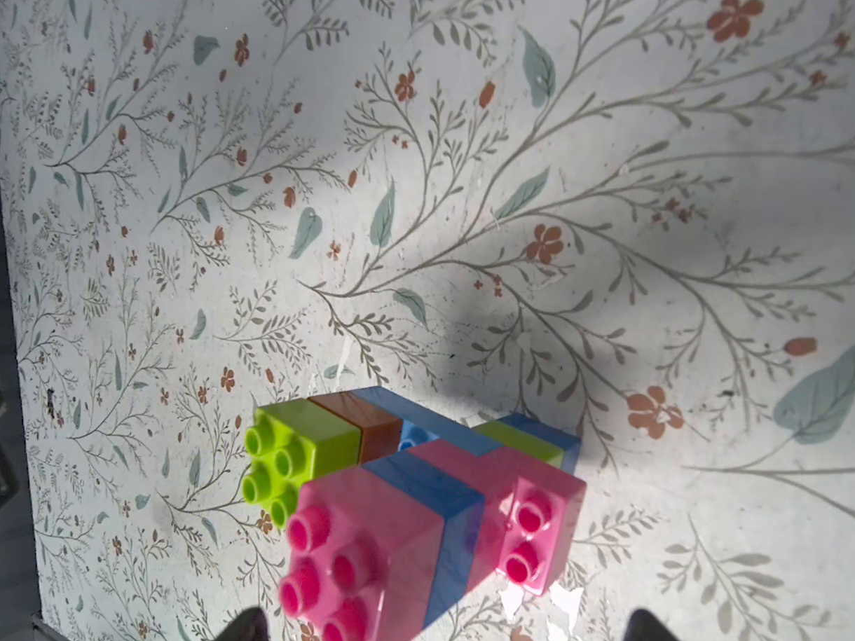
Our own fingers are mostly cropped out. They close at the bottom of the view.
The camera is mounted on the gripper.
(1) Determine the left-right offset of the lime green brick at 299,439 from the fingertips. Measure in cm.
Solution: Roughly 4.9 cm left.
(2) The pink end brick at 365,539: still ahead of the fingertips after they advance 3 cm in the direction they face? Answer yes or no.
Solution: No
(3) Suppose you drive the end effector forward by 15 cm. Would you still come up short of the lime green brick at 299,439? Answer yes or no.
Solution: No
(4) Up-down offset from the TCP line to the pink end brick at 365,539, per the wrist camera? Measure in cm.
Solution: 0.7 cm up in the tool frame.
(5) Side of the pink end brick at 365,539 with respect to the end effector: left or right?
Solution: Pretty sure it's left.
